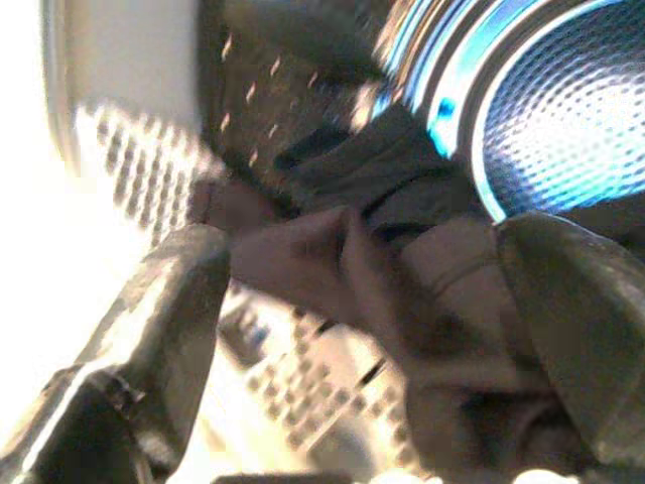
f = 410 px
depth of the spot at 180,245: 75 millimetres
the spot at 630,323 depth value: 62 millimetres
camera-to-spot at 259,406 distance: 165 millimetres
